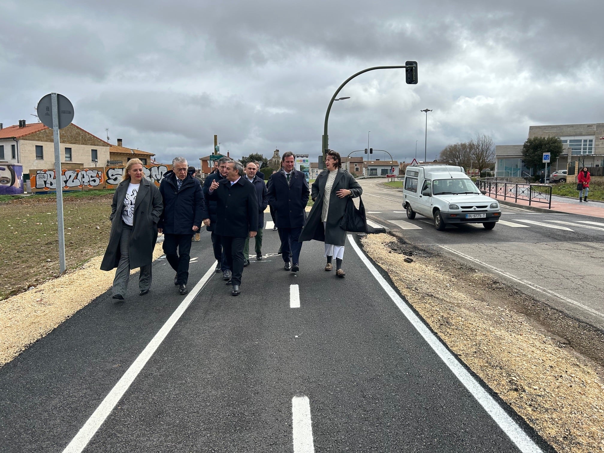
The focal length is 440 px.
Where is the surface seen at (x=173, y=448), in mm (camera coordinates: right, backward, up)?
(-768, -2625, -1332)

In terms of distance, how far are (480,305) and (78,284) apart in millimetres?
5845

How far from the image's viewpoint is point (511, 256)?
9070 millimetres

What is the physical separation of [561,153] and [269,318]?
201 ft

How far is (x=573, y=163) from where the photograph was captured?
53.6 m

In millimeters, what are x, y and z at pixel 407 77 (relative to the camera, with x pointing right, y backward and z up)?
(4433, -18328, 6239)

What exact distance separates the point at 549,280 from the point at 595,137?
6567cm

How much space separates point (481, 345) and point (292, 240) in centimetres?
383

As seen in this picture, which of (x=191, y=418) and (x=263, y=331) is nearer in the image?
(x=191, y=418)

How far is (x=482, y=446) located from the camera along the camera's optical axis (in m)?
2.60

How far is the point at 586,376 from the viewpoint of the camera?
3.57m

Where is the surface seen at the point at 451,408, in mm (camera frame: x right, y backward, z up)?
(1036, -3031, -1258)

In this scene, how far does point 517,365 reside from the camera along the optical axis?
12.3 feet

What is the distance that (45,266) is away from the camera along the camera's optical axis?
8477mm

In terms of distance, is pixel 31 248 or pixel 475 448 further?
pixel 31 248

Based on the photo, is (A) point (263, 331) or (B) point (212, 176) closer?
(A) point (263, 331)

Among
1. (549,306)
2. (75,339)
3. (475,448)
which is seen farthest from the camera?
(549,306)

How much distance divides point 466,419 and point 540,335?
2.18 m

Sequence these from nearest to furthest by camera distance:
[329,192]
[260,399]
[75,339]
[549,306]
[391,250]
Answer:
[260,399], [75,339], [549,306], [329,192], [391,250]

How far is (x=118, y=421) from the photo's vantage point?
292 centimetres

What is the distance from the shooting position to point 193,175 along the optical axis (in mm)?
6418

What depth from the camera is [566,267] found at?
7.93 m

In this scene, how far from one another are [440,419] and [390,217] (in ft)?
47.0
